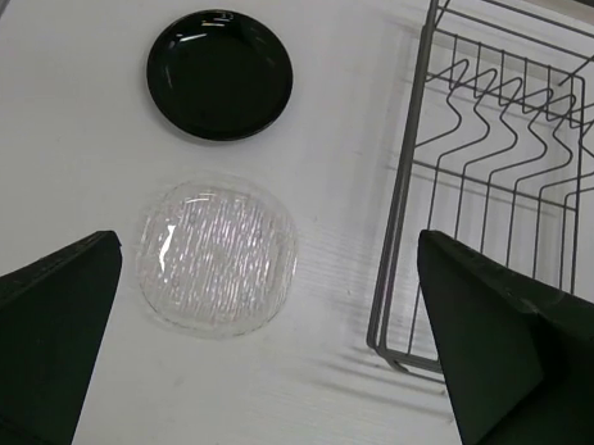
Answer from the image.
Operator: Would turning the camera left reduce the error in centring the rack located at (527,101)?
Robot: No
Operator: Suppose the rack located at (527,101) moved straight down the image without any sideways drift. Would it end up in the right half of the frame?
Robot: Yes
